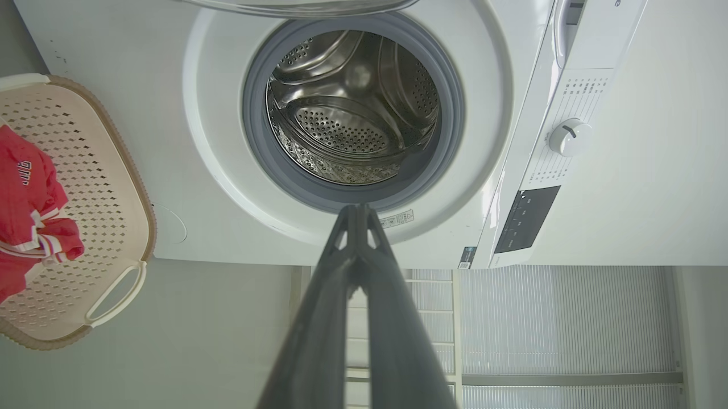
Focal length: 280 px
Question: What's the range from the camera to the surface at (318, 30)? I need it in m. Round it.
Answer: 0.37 meters.

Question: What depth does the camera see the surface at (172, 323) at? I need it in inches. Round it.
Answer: It's roughly 29 inches from the lens.

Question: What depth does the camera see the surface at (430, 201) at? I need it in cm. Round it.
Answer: Looks like 52 centimeters.

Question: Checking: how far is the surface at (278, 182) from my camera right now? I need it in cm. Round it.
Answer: About 51 centimeters from the camera.

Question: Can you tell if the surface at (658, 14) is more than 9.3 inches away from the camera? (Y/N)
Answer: Y

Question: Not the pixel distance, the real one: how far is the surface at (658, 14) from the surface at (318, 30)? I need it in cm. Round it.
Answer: About 45 centimeters apart.

